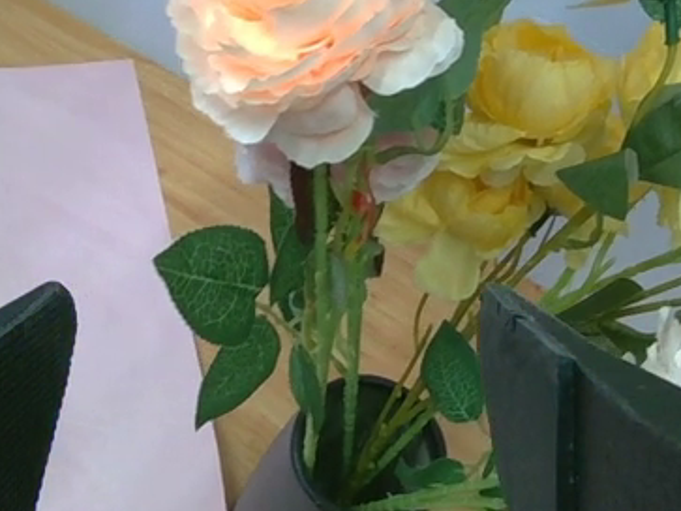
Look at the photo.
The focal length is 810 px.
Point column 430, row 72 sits 190 millimetres from the camera.
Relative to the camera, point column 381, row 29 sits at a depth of 182 millimetres.
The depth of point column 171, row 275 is 250 millimetres.
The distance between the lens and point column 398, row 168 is 254 millimetres.
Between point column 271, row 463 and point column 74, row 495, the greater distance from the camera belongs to point column 74, row 495.
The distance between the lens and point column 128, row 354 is 584 millimetres.
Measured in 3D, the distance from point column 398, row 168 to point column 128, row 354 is 385 millimetres.
